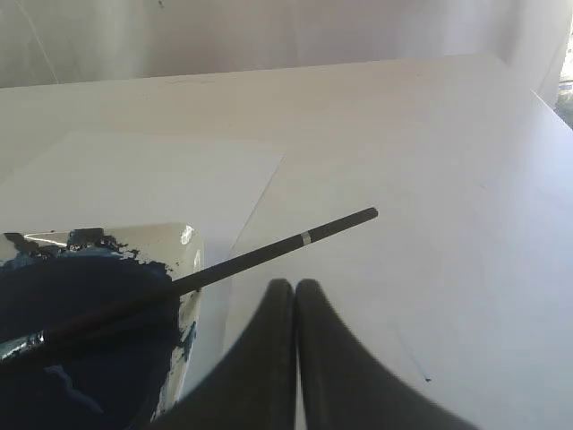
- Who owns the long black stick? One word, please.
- Unknown
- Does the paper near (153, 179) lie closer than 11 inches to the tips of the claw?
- no
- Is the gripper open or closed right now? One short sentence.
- The gripper looks closed.
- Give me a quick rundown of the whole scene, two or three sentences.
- A pale tabletop fills most of the view, with a flat white sheet on the left side. A worn container with a dark interior and chipped light edges sits at the lower left, and a long black stick with a pale band lies across it and extends over the table. Part of the dark gripper shows at the bottom.
